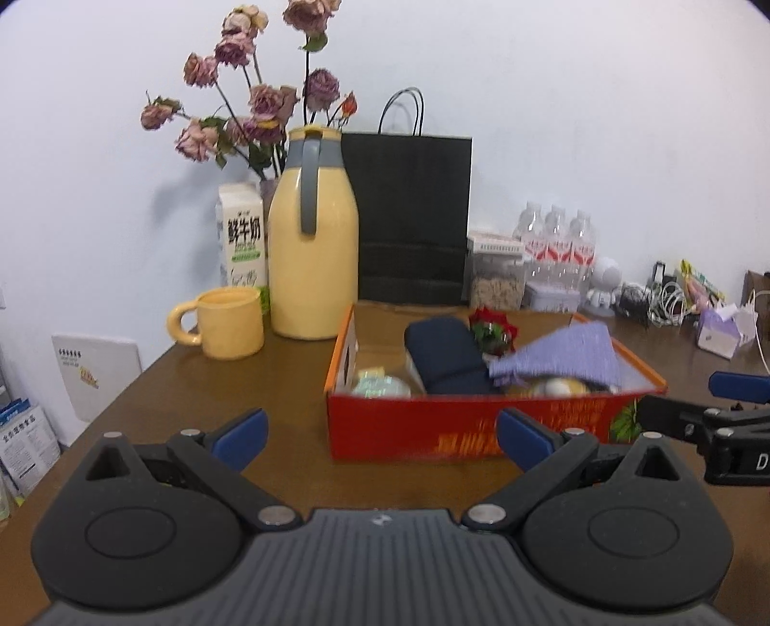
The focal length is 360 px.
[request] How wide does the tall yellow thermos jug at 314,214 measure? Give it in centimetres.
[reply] ~13.0 centimetres.
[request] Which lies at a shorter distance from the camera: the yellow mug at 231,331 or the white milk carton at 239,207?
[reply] The yellow mug.
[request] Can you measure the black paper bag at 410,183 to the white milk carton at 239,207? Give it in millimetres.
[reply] ~293 millimetres.
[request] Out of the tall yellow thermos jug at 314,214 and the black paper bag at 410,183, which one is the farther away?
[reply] The black paper bag.
